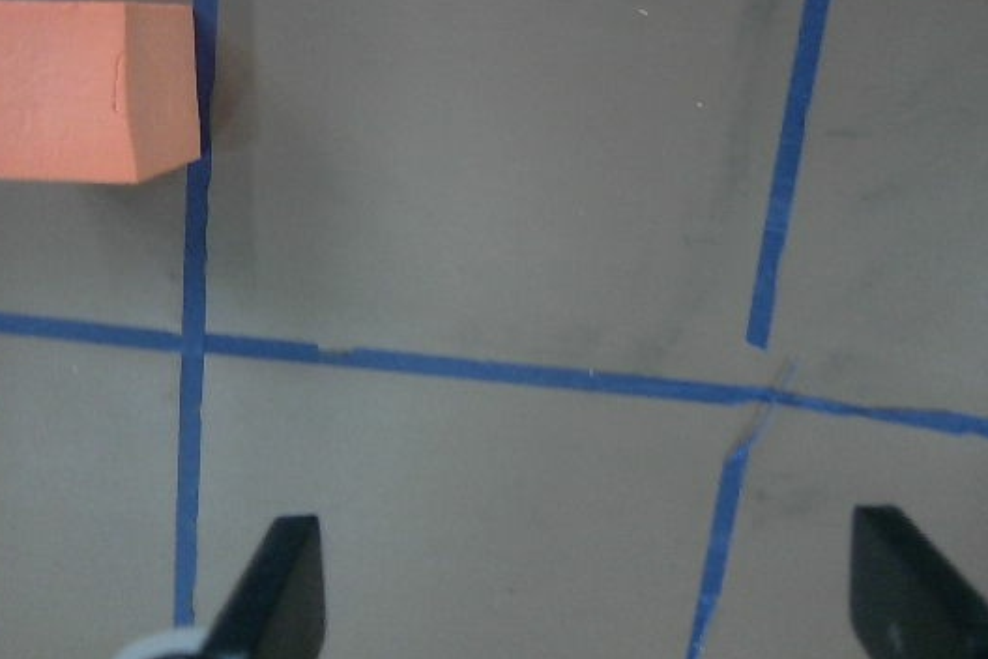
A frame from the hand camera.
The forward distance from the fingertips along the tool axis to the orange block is 14 centimeters.
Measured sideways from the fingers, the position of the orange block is 16 centimeters left.
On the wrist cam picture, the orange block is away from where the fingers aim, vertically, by 9 centimeters up.
